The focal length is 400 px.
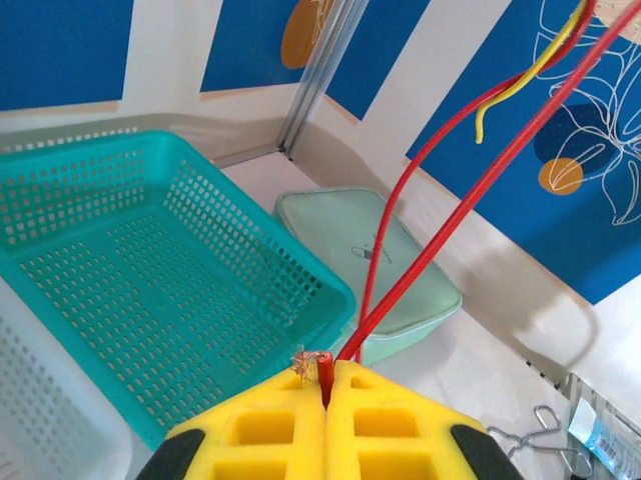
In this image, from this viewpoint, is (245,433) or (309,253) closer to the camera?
(245,433)

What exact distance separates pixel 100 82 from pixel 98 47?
4.2cm

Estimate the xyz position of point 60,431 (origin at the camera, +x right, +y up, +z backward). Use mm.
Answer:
(-193, -142, -289)

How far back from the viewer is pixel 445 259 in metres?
0.78

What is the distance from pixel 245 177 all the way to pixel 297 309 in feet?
1.04

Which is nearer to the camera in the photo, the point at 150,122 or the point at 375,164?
the point at 150,122

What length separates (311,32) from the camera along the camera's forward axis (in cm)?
69.2

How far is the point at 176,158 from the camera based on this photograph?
1.706 feet

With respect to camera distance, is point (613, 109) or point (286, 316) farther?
point (613, 109)

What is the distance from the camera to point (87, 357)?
29.0cm

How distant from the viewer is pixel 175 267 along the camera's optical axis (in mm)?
503

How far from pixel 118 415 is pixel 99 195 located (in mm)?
302

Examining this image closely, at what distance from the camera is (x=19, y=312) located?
0.29m

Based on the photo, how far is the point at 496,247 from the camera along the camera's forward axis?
71.8 centimetres

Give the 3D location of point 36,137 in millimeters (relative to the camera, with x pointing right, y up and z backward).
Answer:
(-317, 114, -435)

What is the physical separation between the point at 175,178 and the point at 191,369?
10.00 inches

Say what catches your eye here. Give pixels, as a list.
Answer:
- red cable (441, 240)

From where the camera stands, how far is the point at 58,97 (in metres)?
0.42
